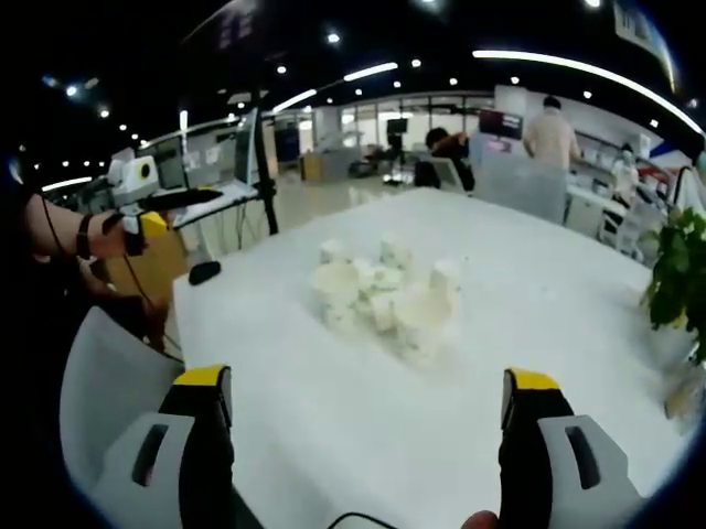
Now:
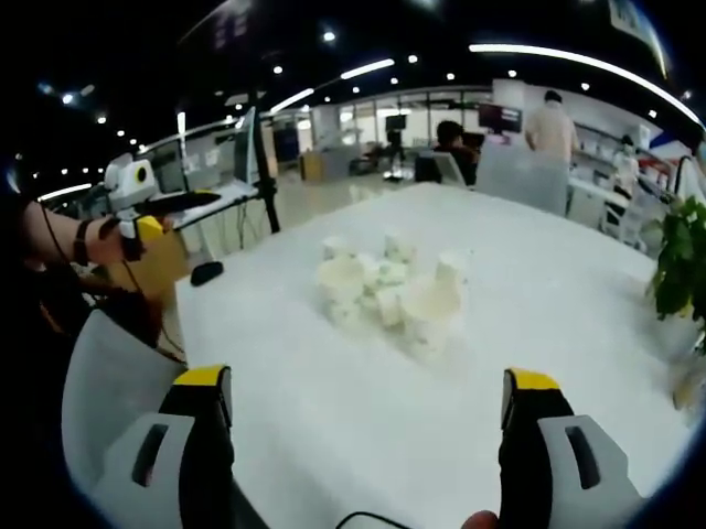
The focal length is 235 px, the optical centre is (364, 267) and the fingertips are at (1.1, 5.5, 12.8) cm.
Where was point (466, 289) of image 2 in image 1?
[459, 296]
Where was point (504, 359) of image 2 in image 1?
[502, 363]
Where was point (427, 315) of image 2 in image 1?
[419, 322]
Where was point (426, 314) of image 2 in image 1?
[418, 321]
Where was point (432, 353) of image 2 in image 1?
[424, 359]
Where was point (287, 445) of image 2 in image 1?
[285, 446]
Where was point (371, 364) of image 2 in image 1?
[364, 368]
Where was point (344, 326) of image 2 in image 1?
[339, 330]
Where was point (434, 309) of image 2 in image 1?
[426, 316]
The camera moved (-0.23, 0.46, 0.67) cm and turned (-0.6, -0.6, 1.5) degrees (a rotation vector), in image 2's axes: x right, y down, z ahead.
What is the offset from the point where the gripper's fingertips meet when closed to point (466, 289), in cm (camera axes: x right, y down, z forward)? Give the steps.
Match in image 1: (459, 296)
Lens distortion: small
With the camera's turn undone = (459, 296) rotated by (0.6, 0.6, -1.5) degrees = (462, 291)
Disparity in x = 462 - 466 = -4 px, too small to triangulate
Depth by eye ≈ 32.5 cm
Right of the camera ≈ 15.0 cm
Down from the camera ≈ 3.2 cm
Offset = (right, down, depth) - fingertips = (15.0, 3.2, 32.5) - (1.1, 5.5, 12.8) = (13.9, -2.3, 19.7) cm
Between the fingers? no
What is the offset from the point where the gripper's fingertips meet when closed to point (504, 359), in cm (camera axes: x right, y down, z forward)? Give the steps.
Match in image 1: (502, 363)
Lens distortion: too large to triangulate
Depth by eye ≈ 25.8 cm
Right of the camera ≈ 18.9 cm
Down from the camera ≈ 12.4 cm
Offset = (right, down, depth) - fingertips = (18.9, 12.4, 25.8) - (1.1, 5.5, 12.8) = (17.8, 6.9, 13.0) cm
Between the fingers? no
